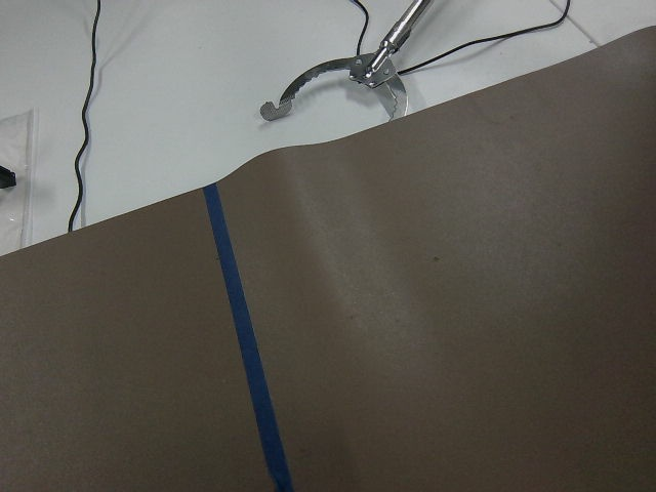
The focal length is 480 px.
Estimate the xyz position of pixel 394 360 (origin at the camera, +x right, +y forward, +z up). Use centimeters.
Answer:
(3.6, 25.9, -6.1)

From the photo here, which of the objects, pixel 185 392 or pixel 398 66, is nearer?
pixel 185 392

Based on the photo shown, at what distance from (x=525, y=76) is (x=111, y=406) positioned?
353 mm

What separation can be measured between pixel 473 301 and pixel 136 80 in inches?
19.90

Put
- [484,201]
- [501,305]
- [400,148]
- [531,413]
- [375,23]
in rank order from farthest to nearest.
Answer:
[375,23] → [400,148] → [484,201] → [501,305] → [531,413]

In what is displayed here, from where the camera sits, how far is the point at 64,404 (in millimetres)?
276

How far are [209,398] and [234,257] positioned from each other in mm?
88

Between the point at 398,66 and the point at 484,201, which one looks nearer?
the point at 484,201

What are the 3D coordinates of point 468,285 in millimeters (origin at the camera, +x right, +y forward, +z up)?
(81, 274, -21)

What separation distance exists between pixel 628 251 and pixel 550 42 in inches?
13.37

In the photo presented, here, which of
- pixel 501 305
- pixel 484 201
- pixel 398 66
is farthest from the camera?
pixel 398 66

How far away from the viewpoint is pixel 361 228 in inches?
11.99

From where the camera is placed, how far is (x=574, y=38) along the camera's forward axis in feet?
1.682

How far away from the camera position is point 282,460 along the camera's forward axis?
242 mm

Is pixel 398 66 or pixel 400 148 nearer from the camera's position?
pixel 400 148

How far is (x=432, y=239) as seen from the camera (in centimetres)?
29.3

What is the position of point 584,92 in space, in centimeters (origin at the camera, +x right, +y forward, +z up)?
(18.0, 33.3, 10.9)

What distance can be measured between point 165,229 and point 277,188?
0.082m

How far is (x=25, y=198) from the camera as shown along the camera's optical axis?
20.09 inches

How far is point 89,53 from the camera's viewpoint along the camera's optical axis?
0.627 m

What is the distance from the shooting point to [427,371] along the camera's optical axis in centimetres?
25.3

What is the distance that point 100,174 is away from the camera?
51.1cm

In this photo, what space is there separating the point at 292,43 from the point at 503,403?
0.486 m
